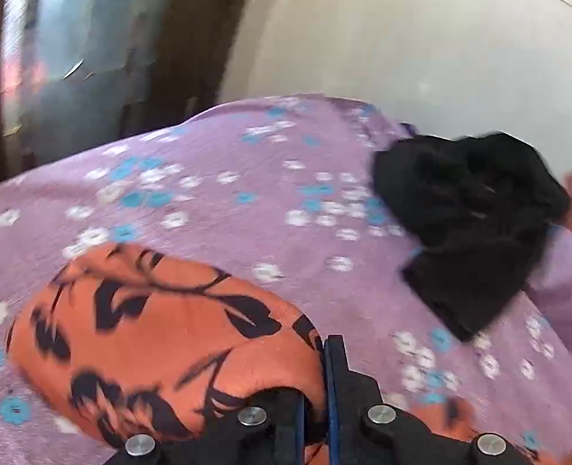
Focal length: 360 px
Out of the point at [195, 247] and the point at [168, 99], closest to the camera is the point at [195, 247].
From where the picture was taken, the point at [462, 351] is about 0.319 m away.
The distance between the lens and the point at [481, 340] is 0.338 m.
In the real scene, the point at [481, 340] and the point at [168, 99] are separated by 0.826 m, point to point.
